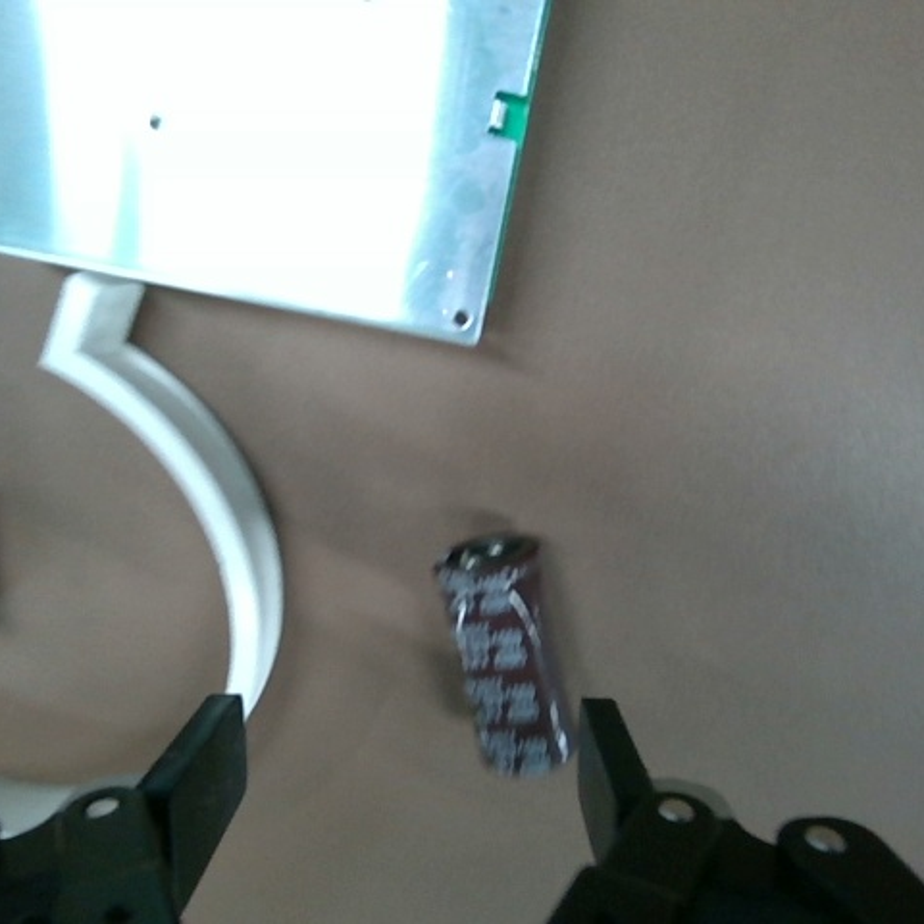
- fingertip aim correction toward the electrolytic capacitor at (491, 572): right by 2.0 cm / up by 3.2 cm
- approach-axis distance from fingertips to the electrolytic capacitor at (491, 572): 3.7 cm
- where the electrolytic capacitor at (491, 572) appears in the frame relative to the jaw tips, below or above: above
